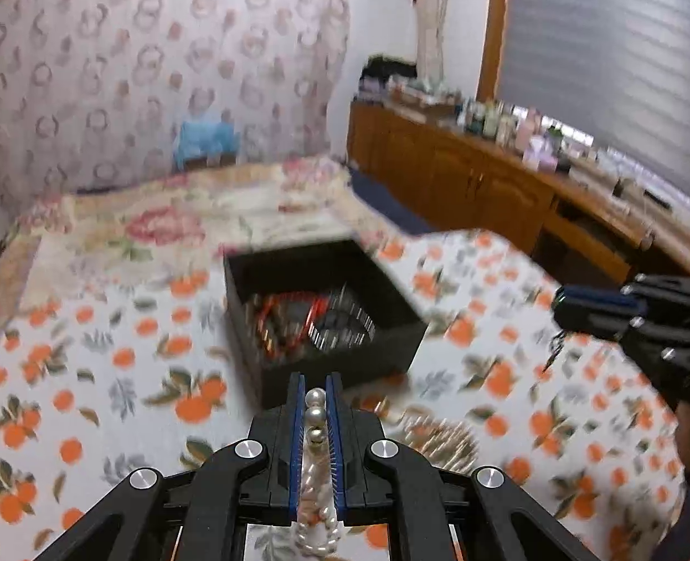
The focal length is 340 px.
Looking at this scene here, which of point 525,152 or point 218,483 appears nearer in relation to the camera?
point 218,483

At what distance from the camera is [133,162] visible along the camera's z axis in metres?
1.62

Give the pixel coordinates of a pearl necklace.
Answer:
(316, 475)

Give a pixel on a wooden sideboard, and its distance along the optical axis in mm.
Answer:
(510, 181), 1296 mm

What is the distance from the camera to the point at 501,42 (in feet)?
4.85

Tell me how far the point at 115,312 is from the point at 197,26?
75.50 inches

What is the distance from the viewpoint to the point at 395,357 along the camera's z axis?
251 mm

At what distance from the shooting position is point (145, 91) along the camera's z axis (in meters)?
1.44

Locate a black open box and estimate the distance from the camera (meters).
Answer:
(404, 342), 0.244 meters

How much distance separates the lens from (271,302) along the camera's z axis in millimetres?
301

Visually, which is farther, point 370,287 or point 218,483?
point 370,287

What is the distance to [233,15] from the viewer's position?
56.47 inches

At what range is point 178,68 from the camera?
1475 millimetres

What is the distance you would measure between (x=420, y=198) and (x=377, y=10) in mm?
1371

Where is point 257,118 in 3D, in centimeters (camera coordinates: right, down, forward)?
(-51.8, -99.8, 187.7)

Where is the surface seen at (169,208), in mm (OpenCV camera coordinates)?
(-602, -259, 1054)

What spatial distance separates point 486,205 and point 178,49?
5.928ft

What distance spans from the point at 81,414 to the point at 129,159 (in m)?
1.94

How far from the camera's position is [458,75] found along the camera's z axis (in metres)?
1.77

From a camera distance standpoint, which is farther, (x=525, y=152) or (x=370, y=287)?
(x=525, y=152)
